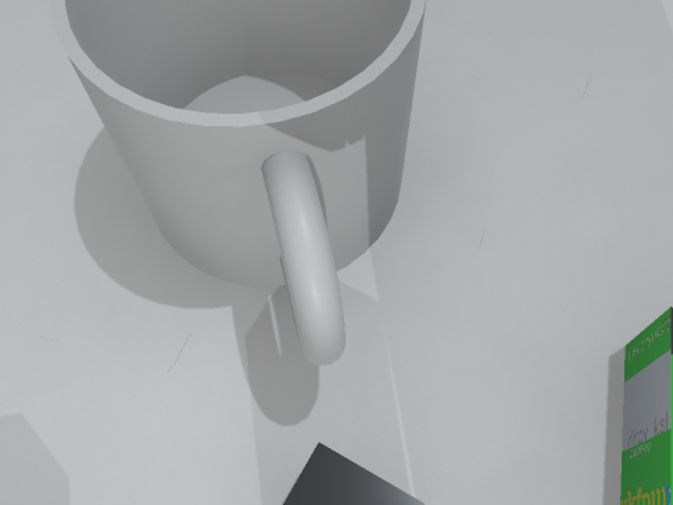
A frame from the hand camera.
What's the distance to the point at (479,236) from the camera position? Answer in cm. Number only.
20.5
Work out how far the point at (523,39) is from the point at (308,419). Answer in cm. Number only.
15.1
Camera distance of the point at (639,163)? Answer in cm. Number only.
21.6
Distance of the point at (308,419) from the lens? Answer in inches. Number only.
7.2
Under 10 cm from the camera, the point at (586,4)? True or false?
false
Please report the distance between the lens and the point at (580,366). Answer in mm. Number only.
187
